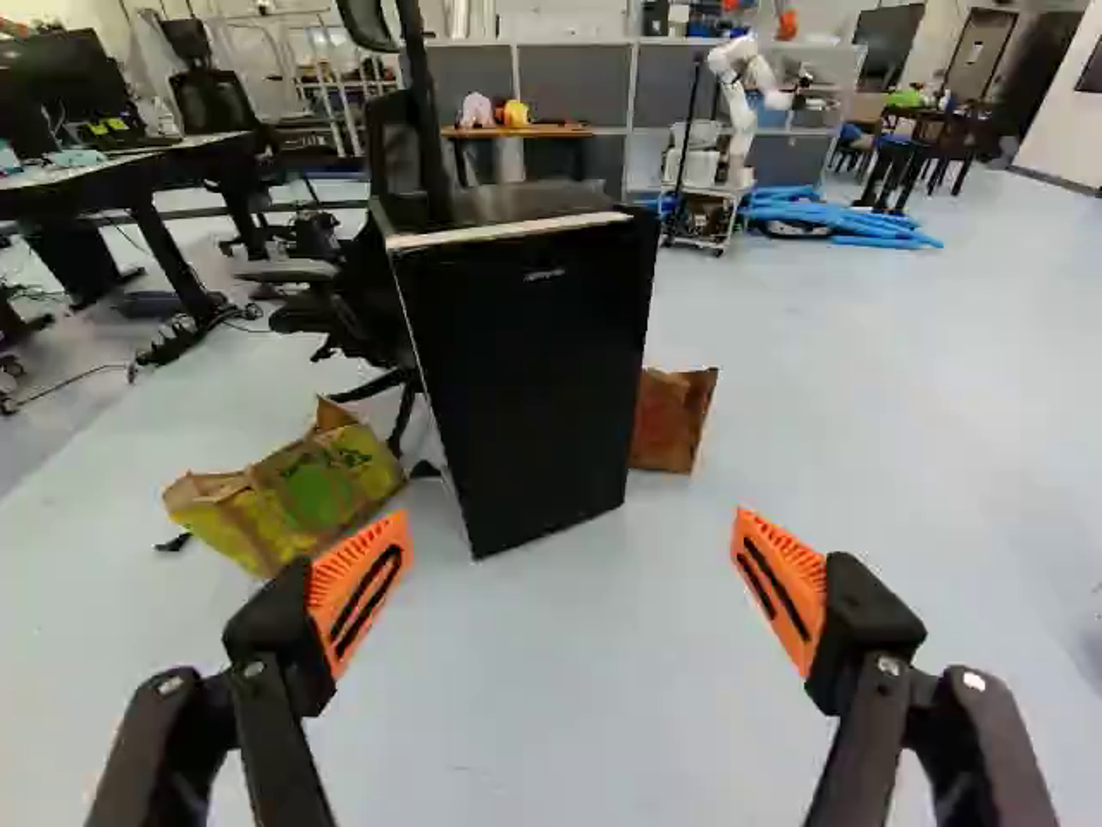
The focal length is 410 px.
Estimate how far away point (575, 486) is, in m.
1.077
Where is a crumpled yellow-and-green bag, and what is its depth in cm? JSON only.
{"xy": [312, 490], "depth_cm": 108.7}
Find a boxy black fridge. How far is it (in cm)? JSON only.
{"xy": [524, 371], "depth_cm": 78.6}
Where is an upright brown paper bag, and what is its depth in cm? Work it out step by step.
Pixel: (670, 421)
Edge pixels: (665, 471), (680, 371)
Span in the image = √((680 − 665)² + (471 − 371)²) = 101 px
True span ≈ 32.9 cm
Depth = focal length × true span ÷ span in the image = 410 × 32.9 ÷ 101 = 133.6 cm
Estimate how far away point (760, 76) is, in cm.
228.8
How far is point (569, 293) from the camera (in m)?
0.726
